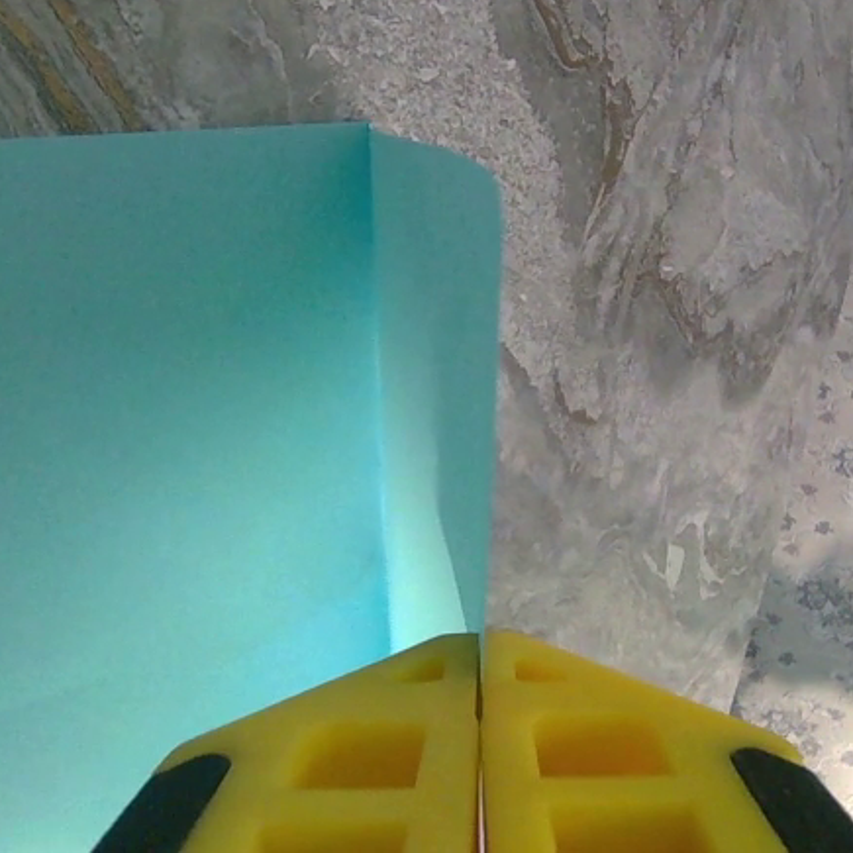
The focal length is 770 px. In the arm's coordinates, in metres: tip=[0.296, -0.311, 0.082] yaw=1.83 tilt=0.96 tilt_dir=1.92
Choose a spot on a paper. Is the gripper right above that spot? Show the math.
Paper: at (163, 383)
Spot straight below the gripper: (166, 516)
Error right in the picture: about 0.003 m
Error up in the picture: about 0.023 m
Picture right, in the arm's axes = (cos(yaw), sin(yaw)) = (cos(1.83), sin(1.83)) = (-0.256, 0.967)
Picture up, in the arm's axes = (-sin(yaw), cos(yaw)) = (-0.967, -0.256)
Move = error right * picture right + error up * picture up = 0.003 * (-0.256, 0.967) + 0.023 * (-0.967, -0.256) = (-0.023, -0.003) m
Target = tip + move = (0.296, -0.311) + (-0.023, -0.003) = (0.273, -0.314) m
Distance to move = sqrt((-0.023)^2 + (-0.003)^2) = 0.023 m
Lined up (within 0.02 m)? 0.023 >= 0.02, so no
